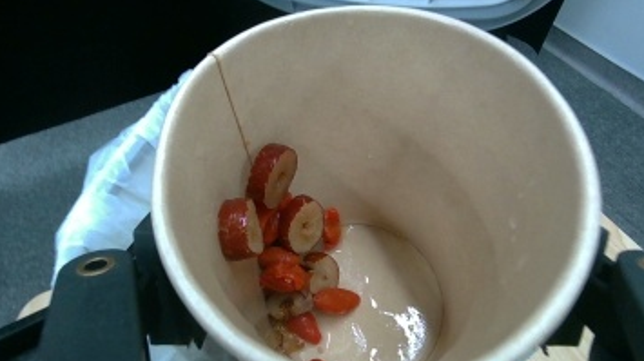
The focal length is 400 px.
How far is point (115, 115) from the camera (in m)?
1.50
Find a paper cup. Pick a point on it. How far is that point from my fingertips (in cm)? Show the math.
Where the fingertips would meet: at (347, 182), depth ≈ 11.2 cm
Paper cup: at (429, 126), depth ≈ 12.2 cm
Ahead = object depth - fingertip depth = 12.2 - 11.2 = 1.0 cm
Right of the fingertips ≈ 2.6 cm
Down from the fingertips ≈ -1.7 cm
Total distance = √(ahead² + right² + down²) = √(1.0² + 2.6² + (-1.7)²) = 3.3 cm
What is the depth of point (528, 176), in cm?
8.6
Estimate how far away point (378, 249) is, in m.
0.17
